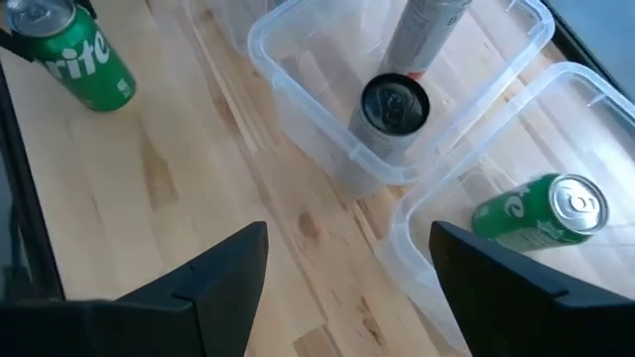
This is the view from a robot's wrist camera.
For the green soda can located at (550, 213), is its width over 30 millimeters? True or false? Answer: True
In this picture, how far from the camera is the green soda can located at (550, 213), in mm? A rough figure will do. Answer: 272 millimeters.
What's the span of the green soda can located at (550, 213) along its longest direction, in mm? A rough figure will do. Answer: close to 131 millimeters
